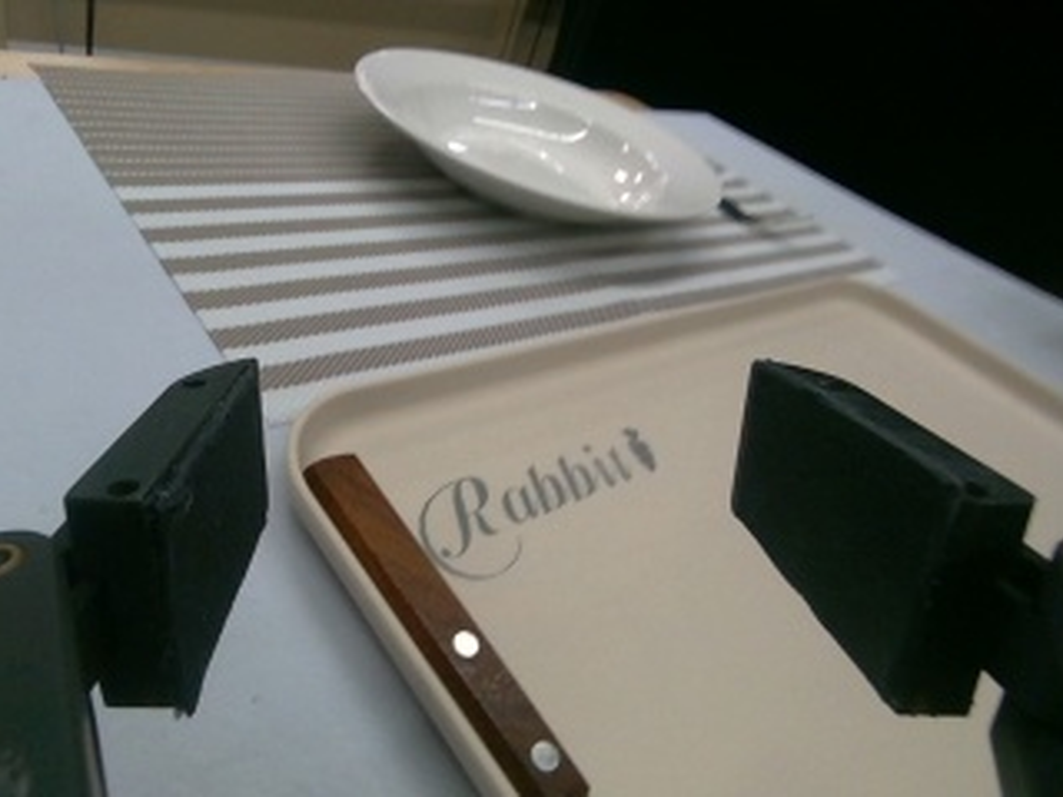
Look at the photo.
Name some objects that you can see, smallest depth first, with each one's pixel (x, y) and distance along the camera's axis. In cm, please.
brown wooden knife handle: [436, 619], 16.1 cm
striped placemat: [310, 240], 30.6 cm
white plate: [529, 141], 46.1 cm

